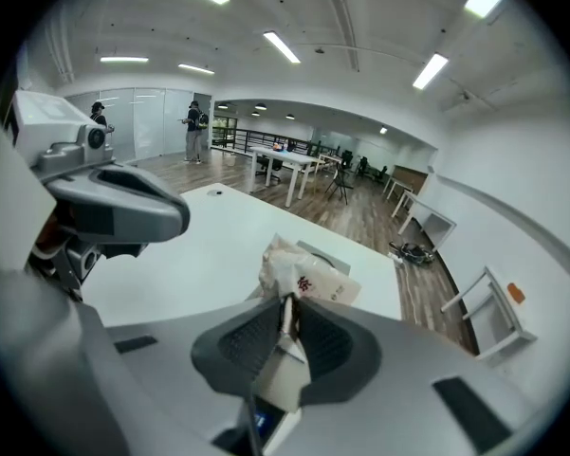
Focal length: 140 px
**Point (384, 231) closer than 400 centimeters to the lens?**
Yes

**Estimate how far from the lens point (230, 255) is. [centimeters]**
31.1 centimeters, roughly.

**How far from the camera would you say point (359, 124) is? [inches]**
Roughly 166.5 inches from the viewpoint.

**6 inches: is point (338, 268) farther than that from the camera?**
Yes

